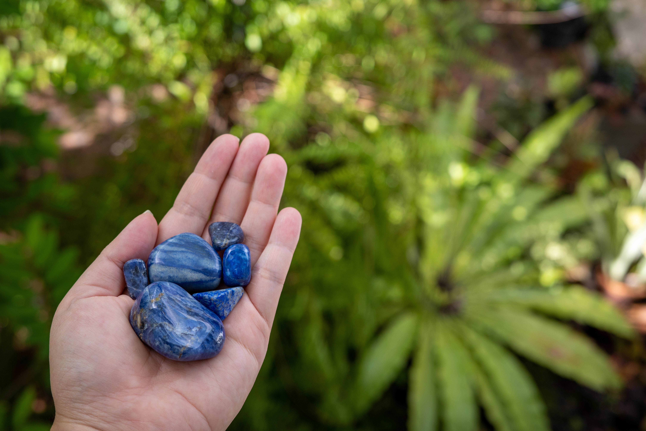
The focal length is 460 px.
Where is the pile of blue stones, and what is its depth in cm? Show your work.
Pixel: (188, 291)
Opposite edges: (150, 347), (234, 223)
Size in pixels = √((234 - 150)² + (347 - 223)²) = 150 px
Physical size ≈ 7.7 cm
Distance from the camera = focal length · physical size / size in pixels = 460 · 7.7 / 150 = 23.6 cm
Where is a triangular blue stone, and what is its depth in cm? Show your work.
Pixel: (220, 300)
Opposite edges: (194, 297), (241, 296)
Size in pixels = √((241 - 194)² + (297 - 296)²) = 47 px
Physical size ≈ 2.5 cm
Distance from the camera = focal length · physical size / size in pixels = 460 · 2.5 / 47 = 24.5 cm
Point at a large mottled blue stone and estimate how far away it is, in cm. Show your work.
Pixel: (175, 323)
Opposite edges: (135, 300), (221, 349)
Size in pixels = √((221 - 135)² + (349 - 300)²) = 99 px
Physical size ≈ 4.6 cm
Distance from the camera = focal length · physical size / size in pixels = 460 · 4.6 / 99 = 21.4 cm
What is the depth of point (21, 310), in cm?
27.5
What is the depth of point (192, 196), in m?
0.267
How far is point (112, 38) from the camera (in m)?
0.332
